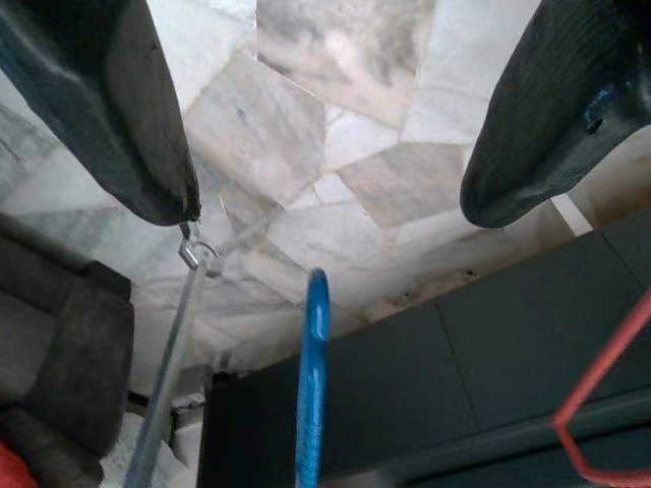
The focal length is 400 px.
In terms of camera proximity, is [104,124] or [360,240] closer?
[104,124]

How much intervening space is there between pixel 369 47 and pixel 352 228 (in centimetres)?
43.6

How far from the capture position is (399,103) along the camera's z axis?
80.8 cm

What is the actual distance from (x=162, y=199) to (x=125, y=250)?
1.042 m

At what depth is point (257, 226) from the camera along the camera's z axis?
1.000 metres

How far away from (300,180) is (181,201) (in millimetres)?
841

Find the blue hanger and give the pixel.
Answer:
(311, 386)

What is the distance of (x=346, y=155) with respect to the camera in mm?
882

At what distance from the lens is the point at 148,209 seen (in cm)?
8.3

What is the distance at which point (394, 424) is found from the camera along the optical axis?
83.8cm

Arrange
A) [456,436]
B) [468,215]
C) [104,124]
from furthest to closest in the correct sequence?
[456,436], [468,215], [104,124]

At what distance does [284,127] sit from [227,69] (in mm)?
152

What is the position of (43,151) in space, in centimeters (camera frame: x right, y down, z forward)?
(-56.3, -19.3, 81.2)

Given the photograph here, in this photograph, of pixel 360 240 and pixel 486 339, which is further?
pixel 360 240

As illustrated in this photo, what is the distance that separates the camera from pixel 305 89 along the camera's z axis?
77.5 cm

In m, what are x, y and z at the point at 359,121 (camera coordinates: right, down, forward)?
(0.073, -0.258, 0.829)

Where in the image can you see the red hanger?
(559, 418)

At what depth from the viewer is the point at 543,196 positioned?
0.264ft

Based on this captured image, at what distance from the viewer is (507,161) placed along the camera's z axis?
81mm
